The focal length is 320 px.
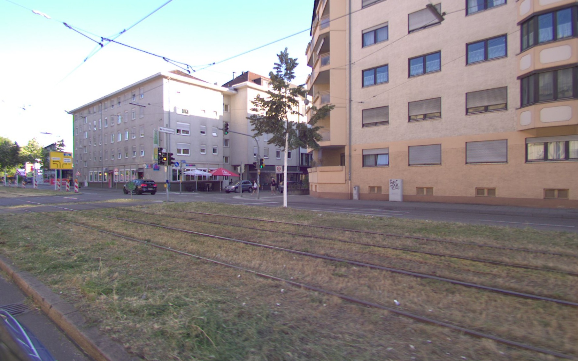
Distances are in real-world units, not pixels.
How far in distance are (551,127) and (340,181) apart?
12290 millimetres

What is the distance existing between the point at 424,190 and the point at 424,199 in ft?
1.94

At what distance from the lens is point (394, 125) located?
69.7 ft

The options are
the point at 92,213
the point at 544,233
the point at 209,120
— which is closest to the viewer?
the point at 544,233

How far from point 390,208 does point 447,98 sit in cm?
766

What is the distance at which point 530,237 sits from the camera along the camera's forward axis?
7256mm

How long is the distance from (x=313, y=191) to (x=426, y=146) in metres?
10.5

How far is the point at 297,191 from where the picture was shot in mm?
31312

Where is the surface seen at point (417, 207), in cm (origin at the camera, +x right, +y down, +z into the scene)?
(690, 141, 1742)

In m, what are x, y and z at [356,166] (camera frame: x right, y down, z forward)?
(4.81, -0.99, 23.12)

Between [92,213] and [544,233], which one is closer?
[544,233]

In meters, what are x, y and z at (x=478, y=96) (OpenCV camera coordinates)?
(10.59, -4.55, 18.16)

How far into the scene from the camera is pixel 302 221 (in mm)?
9958

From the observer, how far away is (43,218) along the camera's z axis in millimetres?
10553

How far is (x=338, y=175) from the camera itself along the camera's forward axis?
24.0m

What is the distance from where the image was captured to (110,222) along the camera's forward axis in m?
9.74

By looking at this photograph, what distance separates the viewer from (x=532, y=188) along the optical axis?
1665 cm

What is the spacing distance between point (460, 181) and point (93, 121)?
5935 centimetres

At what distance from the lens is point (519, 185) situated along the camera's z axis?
17.0m

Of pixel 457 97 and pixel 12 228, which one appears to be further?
pixel 457 97

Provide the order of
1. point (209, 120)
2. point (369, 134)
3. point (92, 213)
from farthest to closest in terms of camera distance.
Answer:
point (209, 120)
point (369, 134)
point (92, 213)

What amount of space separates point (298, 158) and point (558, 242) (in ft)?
169

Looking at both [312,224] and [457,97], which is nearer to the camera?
[312,224]
